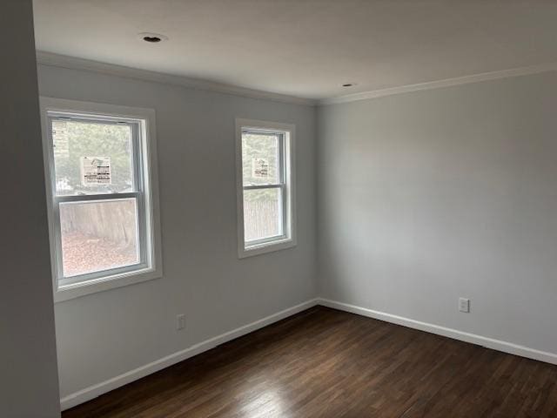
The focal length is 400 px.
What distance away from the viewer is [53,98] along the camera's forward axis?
2.70 m

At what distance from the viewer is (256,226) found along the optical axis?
4.37 m

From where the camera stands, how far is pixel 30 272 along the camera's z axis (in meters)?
1.53

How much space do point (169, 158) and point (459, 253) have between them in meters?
2.82

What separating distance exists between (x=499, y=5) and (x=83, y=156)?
9.07 ft

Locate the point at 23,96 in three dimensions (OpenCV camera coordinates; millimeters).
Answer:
(-941, -417, 1492)

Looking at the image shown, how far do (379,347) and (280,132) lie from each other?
2.46 meters

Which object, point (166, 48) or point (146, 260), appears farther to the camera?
point (146, 260)

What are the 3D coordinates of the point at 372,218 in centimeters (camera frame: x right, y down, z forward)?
(105, 10, 451)

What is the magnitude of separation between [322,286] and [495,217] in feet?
7.15

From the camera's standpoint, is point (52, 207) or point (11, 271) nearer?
point (11, 271)

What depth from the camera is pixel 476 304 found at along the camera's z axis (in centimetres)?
380

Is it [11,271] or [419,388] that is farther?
[419,388]

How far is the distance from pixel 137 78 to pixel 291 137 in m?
1.89

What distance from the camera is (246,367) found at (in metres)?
3.45

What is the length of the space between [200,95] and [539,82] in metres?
2.86

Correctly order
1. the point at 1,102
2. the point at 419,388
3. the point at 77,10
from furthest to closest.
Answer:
the point at 419,388
the point at 77,10
the point at 1,102

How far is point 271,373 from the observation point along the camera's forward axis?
336 centimetres

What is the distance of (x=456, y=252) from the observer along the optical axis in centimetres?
388

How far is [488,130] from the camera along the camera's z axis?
11.8 ft

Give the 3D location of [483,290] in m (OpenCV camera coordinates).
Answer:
(1.90, 0.76, 3.75)

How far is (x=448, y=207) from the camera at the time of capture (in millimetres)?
3898

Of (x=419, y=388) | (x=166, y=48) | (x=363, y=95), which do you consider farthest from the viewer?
(x=363, y=95)
